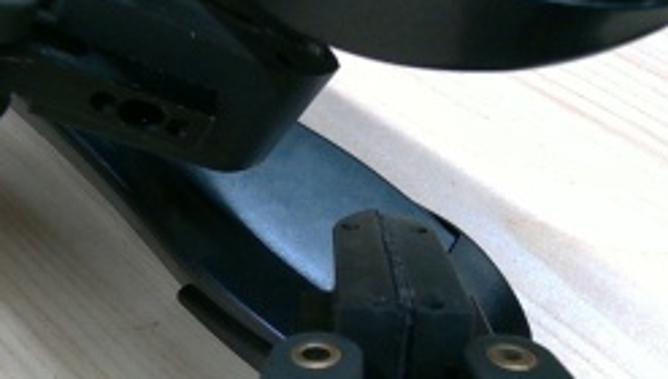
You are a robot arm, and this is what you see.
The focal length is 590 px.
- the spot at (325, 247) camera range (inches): 4.7
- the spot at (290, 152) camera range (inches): 5.4
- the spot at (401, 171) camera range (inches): 6.1
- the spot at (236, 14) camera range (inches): 3.0
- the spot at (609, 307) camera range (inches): 5.3
